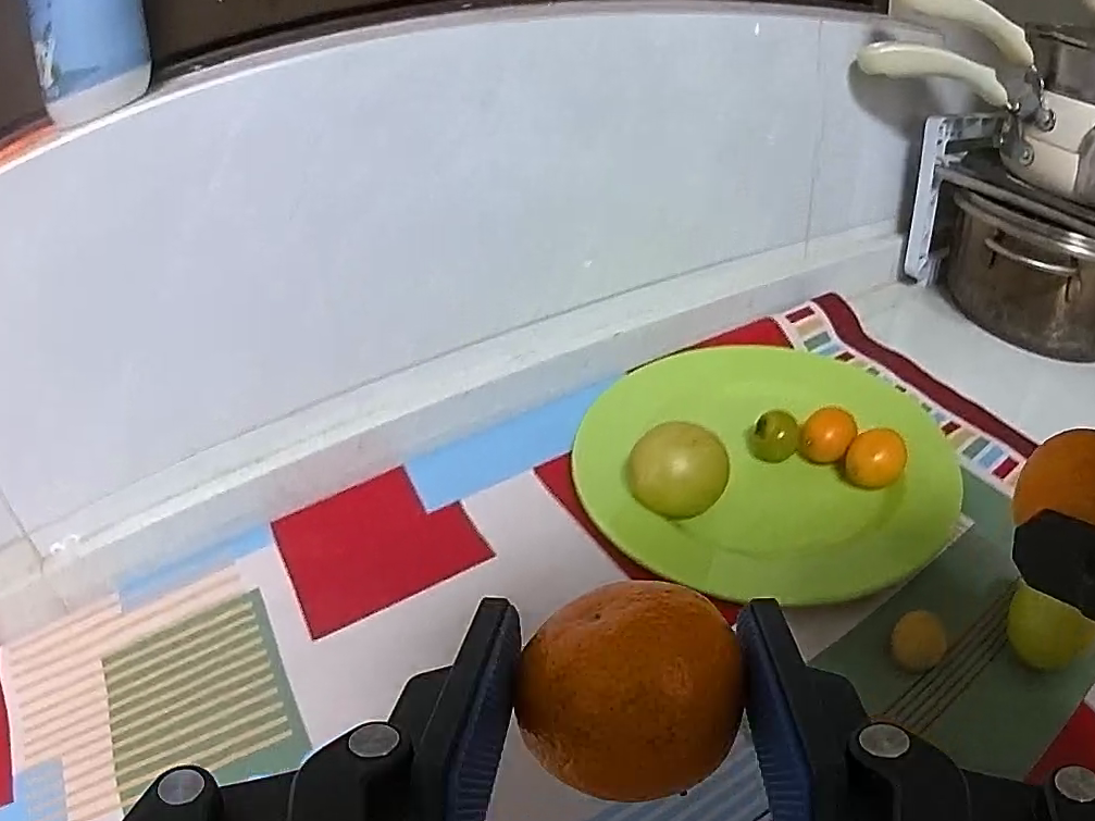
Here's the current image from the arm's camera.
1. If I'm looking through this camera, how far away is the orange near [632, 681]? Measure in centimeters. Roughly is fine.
10 centimeters
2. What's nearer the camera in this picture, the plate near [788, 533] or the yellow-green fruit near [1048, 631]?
the yellow-green fruit
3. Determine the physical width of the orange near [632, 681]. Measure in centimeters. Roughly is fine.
4 centimeters
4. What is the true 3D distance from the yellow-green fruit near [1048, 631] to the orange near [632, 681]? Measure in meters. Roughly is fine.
0.24 meters
